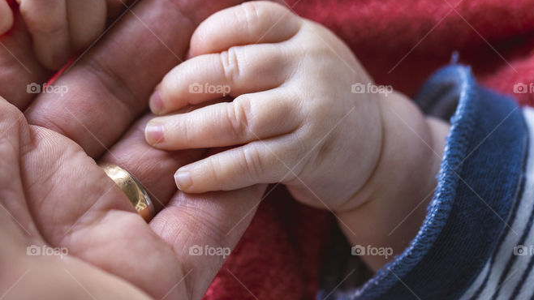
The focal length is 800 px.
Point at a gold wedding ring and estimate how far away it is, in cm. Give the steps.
Location: (131, 189)
Endpoints: (107, 162), (152, 216)
Apparent size = sqrt((152 - 107)^2 + (216 - 162)^2) = 70 px
Real size ≈ 1.9 cm
Distance from the camera = focal length * real size / apparent size = 800 * 1.9 / 70 = 21.7 cm
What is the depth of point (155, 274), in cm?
18.8
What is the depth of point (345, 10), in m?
0.273
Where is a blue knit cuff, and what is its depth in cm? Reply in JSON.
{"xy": [448, 212], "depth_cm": 22.7}
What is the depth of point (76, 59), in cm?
23.6
